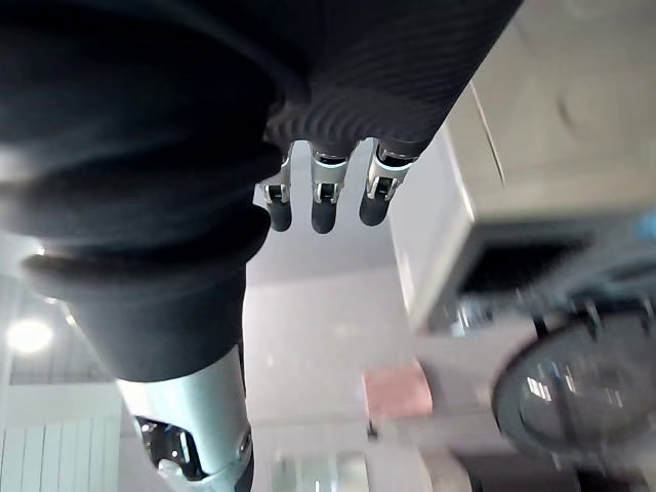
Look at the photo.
Is it the case that pixel <499, 399> lies farther from the camera than pixel <147, 441>?
1) Yes
2) No
Answer: 1
At what distance from the camera does pixel <357, 119> appear?
1) 0.135 metres
2) 0.070 metres
Answer: 2
Estimate the real-world distance between pixel <357, 119> and pixel <262, 159>.
1) 0.050 metres
2) 0.027 metres
Answer: 2
pixel <380, 203> vs pixel <262, 159>, which is further away
1) pixel <262, 159>
2) pixel <380, 203>
Answer: 2
How far away from the viewer does pixel <406, 68> sit?
1) 0.362 metres
2) 0.059 metres
3) 0.108 metres
4) 0.198 metres
Answer: 2
Pixel <236, 285> — depth?
1) 0.208 metres
2) 0.142 metres
3) 0.066 metres
4) 0.097 metres
Answer: 3
